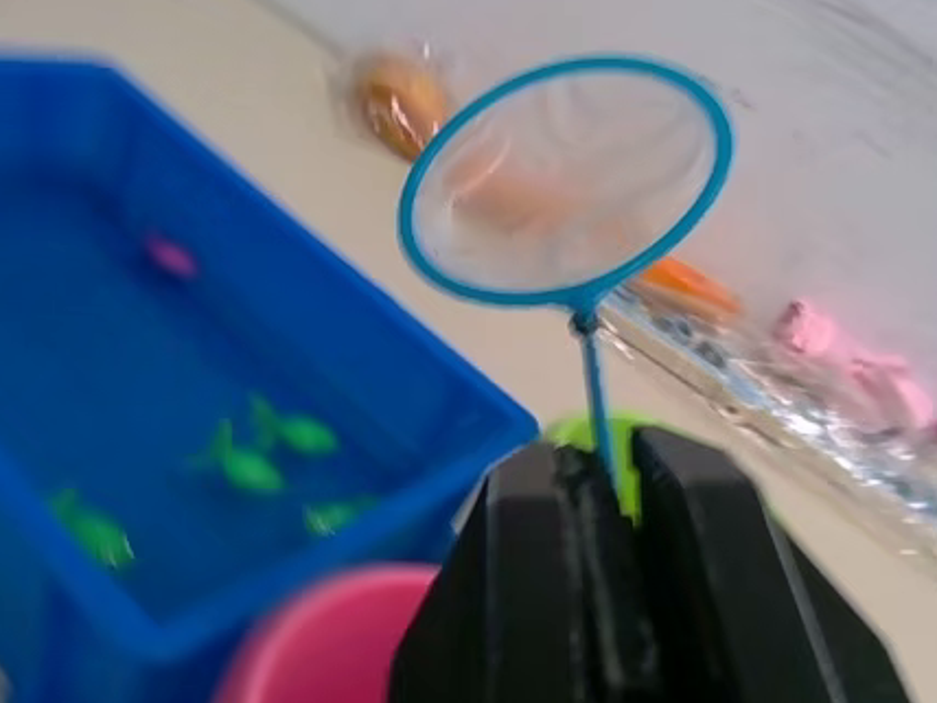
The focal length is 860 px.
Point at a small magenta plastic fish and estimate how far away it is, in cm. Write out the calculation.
Position in the image: (246, 469)
Edge pixels: (211, 442), (275, 492)
Apparent size = sqrt((275 - 211)^2 + (492 - 442)^2) = 81 px
Physical size: about 3.3 cm
Depth = focal length * physical size / apparent size = 860 * 3.3 / 81 = 35.0 cm
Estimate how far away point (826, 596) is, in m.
0.07
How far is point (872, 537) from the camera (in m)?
0.55
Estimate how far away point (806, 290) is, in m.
0.72
